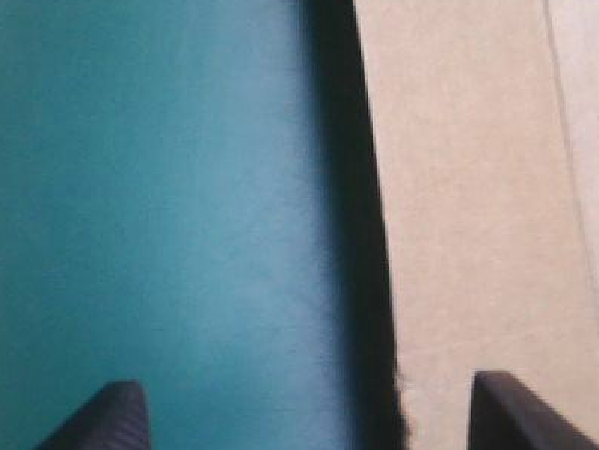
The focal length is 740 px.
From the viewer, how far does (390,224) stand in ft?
0.751

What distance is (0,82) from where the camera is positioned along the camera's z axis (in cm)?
25.0

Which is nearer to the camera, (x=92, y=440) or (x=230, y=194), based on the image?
(x=92, y=440)

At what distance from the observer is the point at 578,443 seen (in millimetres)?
92

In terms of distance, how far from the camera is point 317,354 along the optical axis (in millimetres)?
254

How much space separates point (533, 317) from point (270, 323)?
8.9 centimetres

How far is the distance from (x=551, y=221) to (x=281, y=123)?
0.102m

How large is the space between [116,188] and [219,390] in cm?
7.6

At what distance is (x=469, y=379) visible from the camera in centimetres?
23.4

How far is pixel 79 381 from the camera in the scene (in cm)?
23.7

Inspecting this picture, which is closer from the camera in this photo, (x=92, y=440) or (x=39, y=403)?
(x=92, y=440)

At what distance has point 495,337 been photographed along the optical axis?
24.2 cm

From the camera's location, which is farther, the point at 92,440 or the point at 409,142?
the point at 409,142

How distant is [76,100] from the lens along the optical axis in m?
0.253

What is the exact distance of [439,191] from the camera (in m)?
0.240

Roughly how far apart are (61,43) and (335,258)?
4.70 inches

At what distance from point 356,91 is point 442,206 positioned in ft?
0.196

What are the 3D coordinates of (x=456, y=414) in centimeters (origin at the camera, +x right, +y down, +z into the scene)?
(4.8, 5.8, 22.9)

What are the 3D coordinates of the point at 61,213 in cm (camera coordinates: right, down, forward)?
(-7.8, -0.4, 24.6)

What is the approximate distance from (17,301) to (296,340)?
0.091 meters

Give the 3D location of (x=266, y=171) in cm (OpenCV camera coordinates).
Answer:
(-1.2, -1.9, 26.2)
